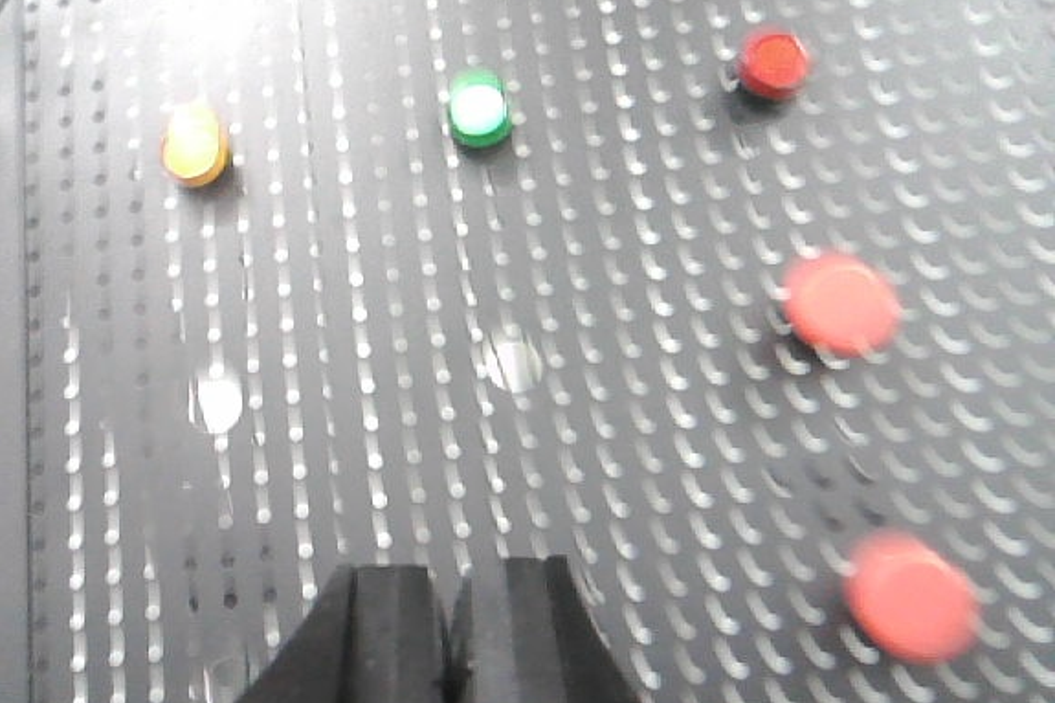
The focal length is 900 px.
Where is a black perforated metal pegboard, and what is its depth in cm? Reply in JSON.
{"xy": [514, 349], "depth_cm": 37.6}
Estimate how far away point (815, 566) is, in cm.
33.9
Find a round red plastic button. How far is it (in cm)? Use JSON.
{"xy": [910, 597], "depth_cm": 31.4}
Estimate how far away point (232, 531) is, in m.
0.38
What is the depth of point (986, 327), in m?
0.35
